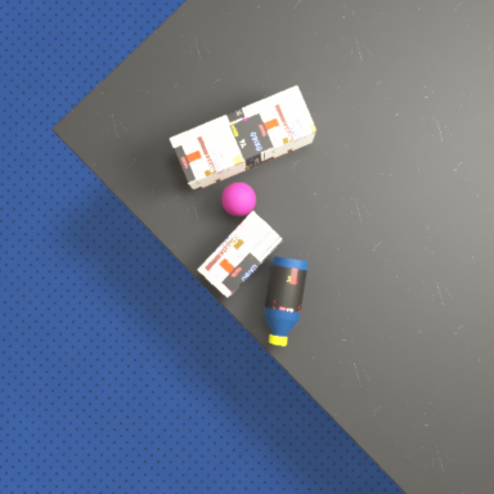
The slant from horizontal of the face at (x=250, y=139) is 0 degrees.
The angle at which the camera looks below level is 87 degrees.
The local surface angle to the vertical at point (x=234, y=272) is 90 degrees.
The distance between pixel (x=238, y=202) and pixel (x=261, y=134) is 12 centimetres.
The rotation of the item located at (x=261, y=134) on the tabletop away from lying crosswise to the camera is 23 degrees.
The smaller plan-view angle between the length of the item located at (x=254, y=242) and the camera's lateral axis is 47 degrees.
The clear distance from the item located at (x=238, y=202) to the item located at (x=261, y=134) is 2 centimetres.
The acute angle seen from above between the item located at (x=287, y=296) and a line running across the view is 81 degrees.
